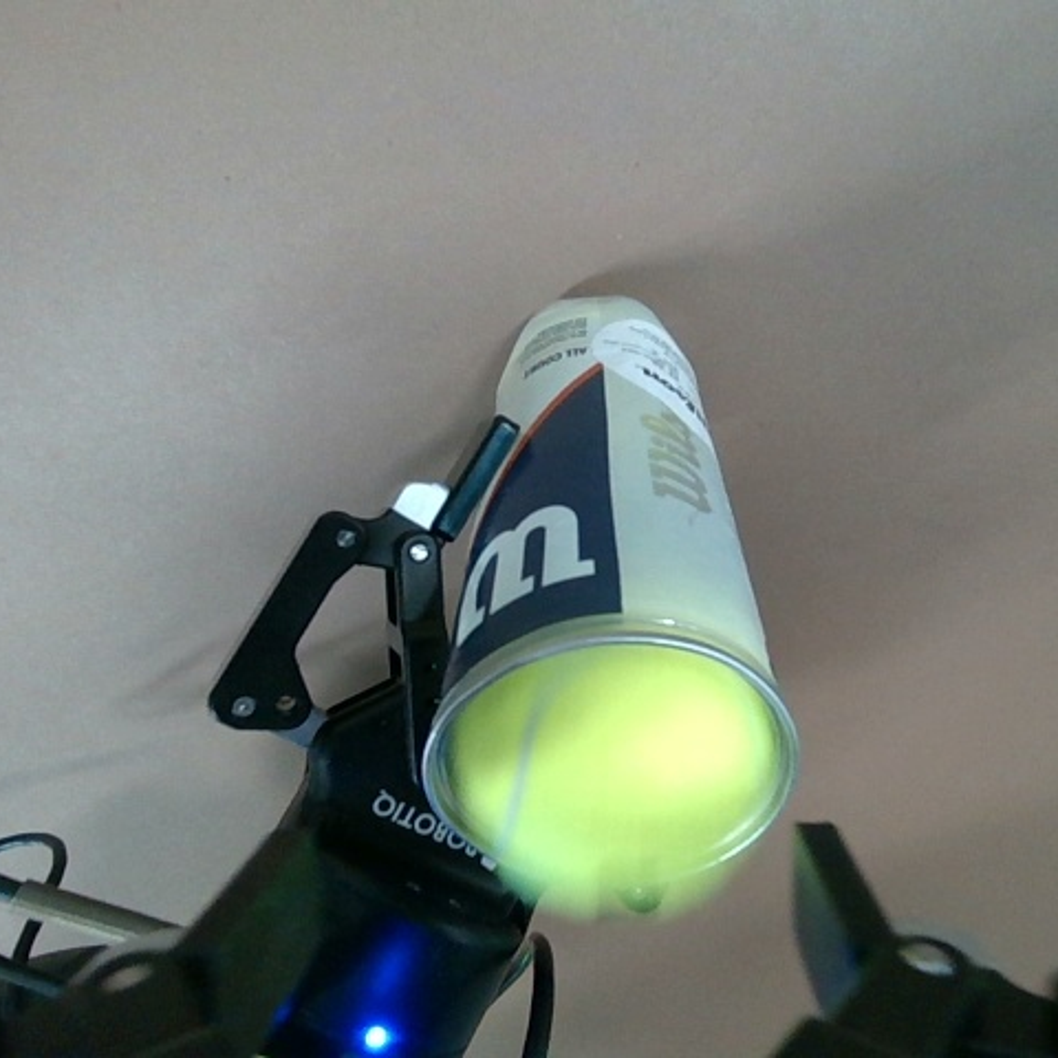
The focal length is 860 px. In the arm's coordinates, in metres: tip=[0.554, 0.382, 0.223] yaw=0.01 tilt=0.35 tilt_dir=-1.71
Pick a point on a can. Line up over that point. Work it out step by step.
Can: pixel (616, 743)
Spot straight below the gripper: (557, 843)
Offset right in the image ≈ 0.011 m
Offset up in the image ≈ 0.027 m
Image right, in the arm's axes = (cos(yaw), sin(yaw)) = (cos(0.01), sin(0.01)) = (1.000, 0.010)
Image up, in the arm's axes = (-sin(yaw), cos(yaw)) = (-0.010, 1.000)
Move = offset right · image right + offset up · image up = 0.011 · (1.000, 0.010) + 0.027 · (-0.010, 1.000) = (0.011, 0.027) m
Goal = tip + move = (0.554, 0.382) + (0.011, 0.027) = (0.565, 0.409) m
Distance to move = √(0.011² + 0.027²) = 0.029 m
Lined up to begin with (within 0.02 m)? 0.029 ≥ 0.02, so no
